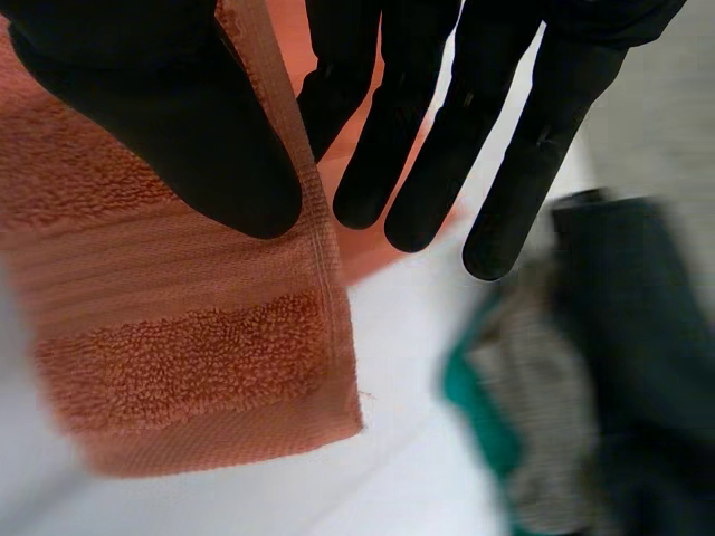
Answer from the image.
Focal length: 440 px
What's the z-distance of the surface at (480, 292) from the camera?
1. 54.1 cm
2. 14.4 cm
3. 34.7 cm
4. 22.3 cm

3. 34.7 cm

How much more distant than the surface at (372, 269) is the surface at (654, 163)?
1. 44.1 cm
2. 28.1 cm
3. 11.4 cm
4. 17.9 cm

2. 28.1 cm

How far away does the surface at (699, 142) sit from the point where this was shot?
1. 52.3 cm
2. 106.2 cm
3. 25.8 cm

1. 52.3 cm

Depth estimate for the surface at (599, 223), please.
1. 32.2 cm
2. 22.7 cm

2. 22.7 cm

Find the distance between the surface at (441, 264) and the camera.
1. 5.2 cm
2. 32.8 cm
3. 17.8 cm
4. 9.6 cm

2. 32.8 cm

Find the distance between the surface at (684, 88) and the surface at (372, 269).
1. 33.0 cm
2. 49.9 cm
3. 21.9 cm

2. 49.9 cm

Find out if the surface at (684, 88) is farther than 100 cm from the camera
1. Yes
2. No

2. No

